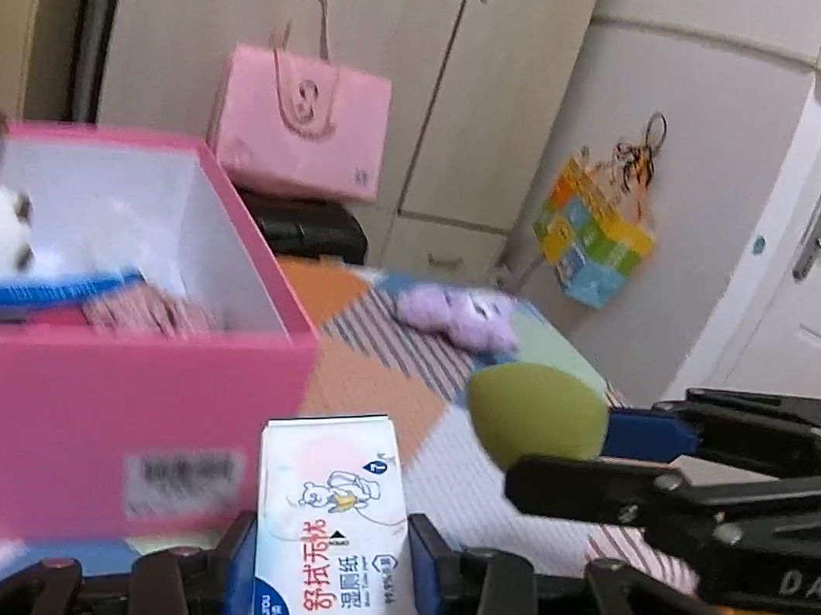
Prompt: What is the length of the purple plush toy near <474, 320> at its widest or tallest, whichever is longer? A rough figure will do.
Response: 10 cm

Prompt: The pink tote bag near <298, 126> or the purple plush toy near <474, 320>: which one is nearer the camera?
Response: the purple plush toy

Prompt: Of the wet-wipe pack near <332, 592> and the pink box near <36, 432>, which has the smaller depth?
Response: the wet-wipe pack

Prompt: Compute the norm of the vector from the pink tote bag near <298, 126> to the purple plush toy near <474, 320>. A rough figure will do.
Response: 69 cm

